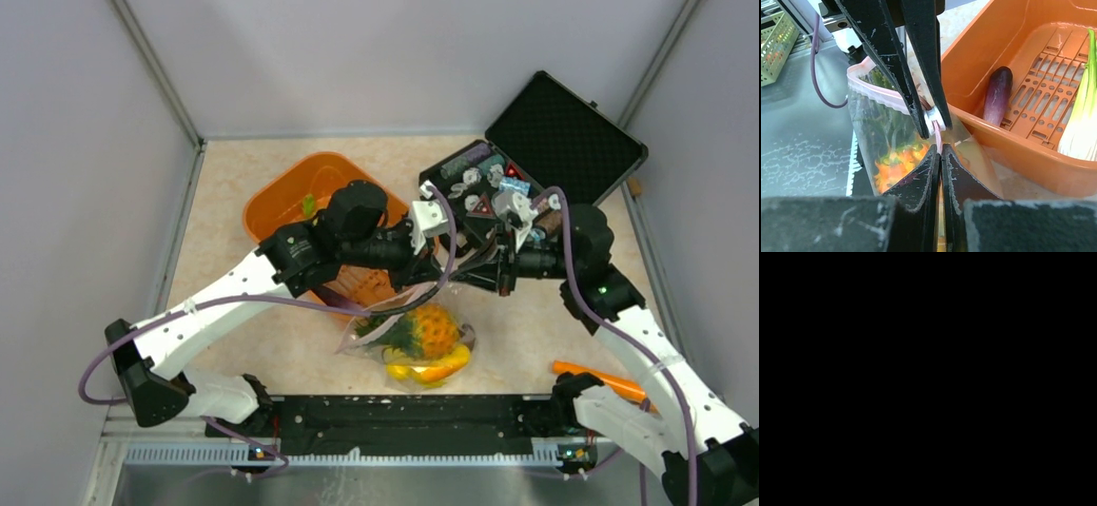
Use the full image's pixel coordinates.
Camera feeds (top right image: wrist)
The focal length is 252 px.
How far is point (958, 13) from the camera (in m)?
0.709
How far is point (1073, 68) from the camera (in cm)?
47.0
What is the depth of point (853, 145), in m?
0.531
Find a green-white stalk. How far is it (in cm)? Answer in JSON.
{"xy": [1087, 119], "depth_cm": 36.5}
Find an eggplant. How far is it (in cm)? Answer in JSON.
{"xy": [998, 94], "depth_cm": 43.8}
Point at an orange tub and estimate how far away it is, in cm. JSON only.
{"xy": [1050, 171], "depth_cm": 28.6}
